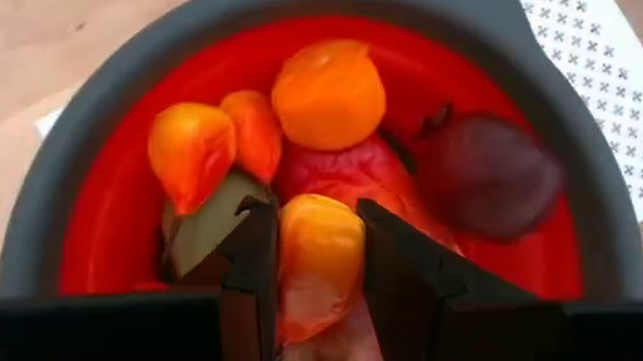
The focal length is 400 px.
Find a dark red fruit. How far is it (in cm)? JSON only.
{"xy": [490, 175], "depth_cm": 13.4}
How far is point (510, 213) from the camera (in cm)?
13.3
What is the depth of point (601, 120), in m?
0.23
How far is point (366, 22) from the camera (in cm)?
14.0
